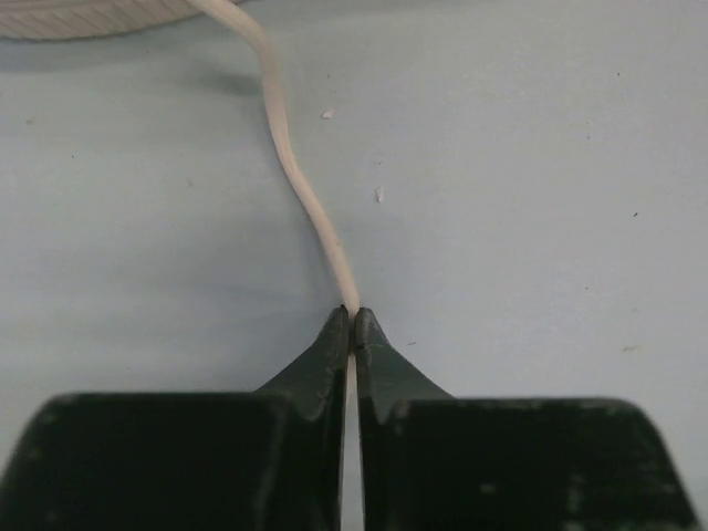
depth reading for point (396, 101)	12.7 cm
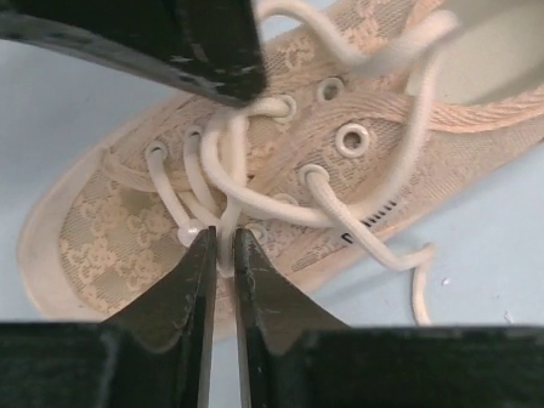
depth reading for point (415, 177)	13.5 cm
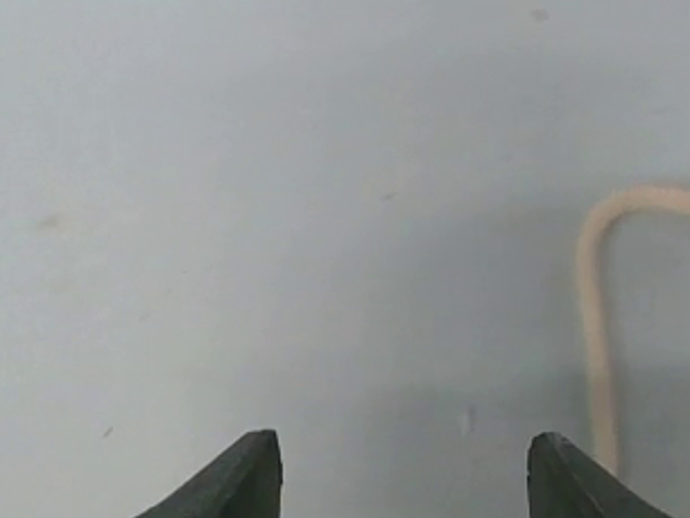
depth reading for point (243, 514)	11.3 cm
